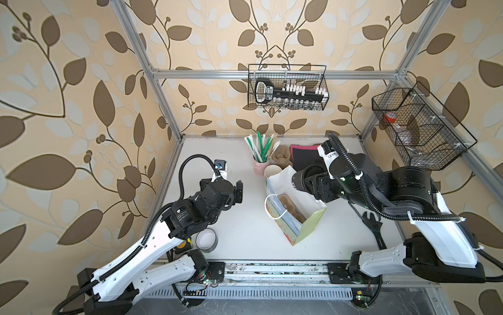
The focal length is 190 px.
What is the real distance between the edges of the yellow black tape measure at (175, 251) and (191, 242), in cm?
7.4
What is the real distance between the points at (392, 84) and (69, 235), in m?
1.397
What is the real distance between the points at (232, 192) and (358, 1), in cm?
84.0
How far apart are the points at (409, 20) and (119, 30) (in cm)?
115.4
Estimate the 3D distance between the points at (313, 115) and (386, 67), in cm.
40.4
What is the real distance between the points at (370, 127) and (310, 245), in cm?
80.9
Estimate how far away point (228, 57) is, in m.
0.890
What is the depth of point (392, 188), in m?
0.345
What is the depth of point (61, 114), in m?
0.541
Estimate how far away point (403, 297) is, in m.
0.704
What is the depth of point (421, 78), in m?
0.813
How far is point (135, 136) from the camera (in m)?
0.839
